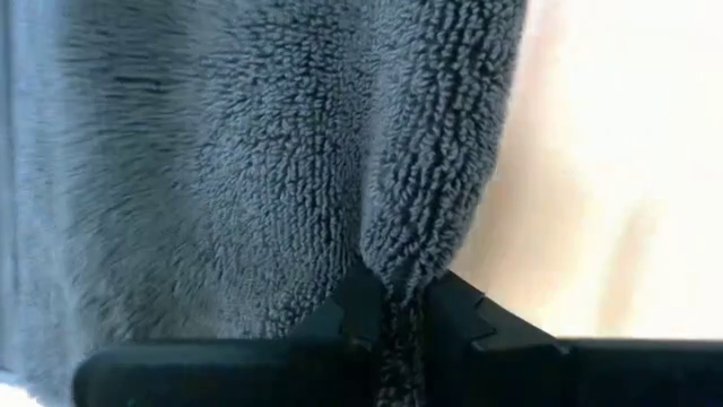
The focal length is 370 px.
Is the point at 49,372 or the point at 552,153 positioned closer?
the point at 552,153

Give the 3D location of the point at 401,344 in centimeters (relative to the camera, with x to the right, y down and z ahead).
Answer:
(0.8, 3.1, 8.3)

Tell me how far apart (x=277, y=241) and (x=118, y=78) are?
0.291 ft

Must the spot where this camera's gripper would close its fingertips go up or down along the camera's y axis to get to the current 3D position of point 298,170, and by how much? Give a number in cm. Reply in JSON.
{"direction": "up", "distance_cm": 3.2}

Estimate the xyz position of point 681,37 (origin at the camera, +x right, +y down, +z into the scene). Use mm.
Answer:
(95, -51, 109)

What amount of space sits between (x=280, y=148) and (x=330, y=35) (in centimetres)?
4.1

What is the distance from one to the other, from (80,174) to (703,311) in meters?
0.227

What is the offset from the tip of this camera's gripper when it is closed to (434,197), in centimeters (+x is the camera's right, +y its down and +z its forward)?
(0.6, -2.2, -2.3)

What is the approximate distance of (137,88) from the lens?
0.139m

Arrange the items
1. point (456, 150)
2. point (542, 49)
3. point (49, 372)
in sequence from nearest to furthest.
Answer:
point (456, 150), point (542, 49), point (49, 372)

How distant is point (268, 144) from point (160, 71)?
53 millimetres

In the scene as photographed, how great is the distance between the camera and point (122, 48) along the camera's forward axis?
0.137 m

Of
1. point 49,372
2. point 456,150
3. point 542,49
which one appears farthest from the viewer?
point 49,372

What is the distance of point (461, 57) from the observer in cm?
8.4

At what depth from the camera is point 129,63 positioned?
13.8cm

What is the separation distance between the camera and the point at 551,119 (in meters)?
0.116

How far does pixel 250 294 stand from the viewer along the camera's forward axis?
0.135 m

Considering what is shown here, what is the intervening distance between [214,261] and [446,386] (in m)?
0.103

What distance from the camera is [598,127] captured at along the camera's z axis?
4.51 inches

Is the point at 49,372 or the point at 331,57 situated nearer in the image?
the point at 331,57

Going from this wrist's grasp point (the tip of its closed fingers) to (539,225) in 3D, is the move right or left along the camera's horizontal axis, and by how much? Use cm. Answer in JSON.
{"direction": "right", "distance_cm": 4.8}

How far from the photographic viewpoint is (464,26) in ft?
0.274

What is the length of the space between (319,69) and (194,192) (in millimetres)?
66

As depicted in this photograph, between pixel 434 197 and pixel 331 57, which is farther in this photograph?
pixel 331 57

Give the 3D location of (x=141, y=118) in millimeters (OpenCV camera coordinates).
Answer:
(-86, -35, 140)

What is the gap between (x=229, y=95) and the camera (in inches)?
5.17

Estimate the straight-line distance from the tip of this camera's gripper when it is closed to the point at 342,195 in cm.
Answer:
3.3
